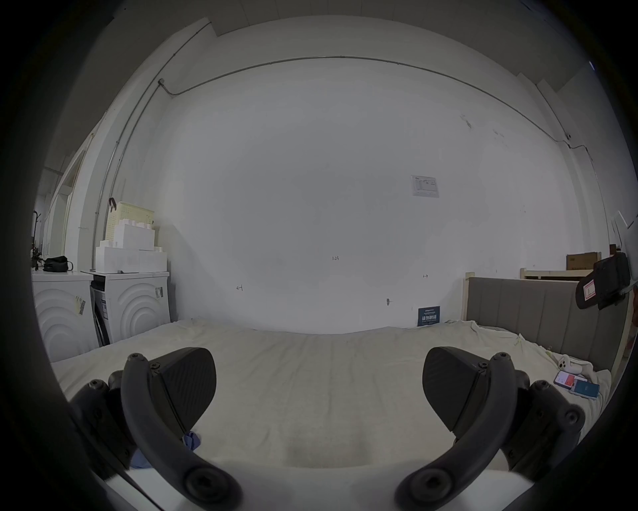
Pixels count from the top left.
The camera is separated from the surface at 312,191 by one hundred twenty-one centimetres.
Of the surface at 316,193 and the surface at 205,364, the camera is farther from the surface at 316,193.
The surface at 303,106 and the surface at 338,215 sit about one hundred three centimetres from each other.
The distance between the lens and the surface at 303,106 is one hundred twenty-six centimetres.
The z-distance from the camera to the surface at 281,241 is one hundred twenty centimetres.
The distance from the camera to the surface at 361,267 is one hundred seventeen centimetres.
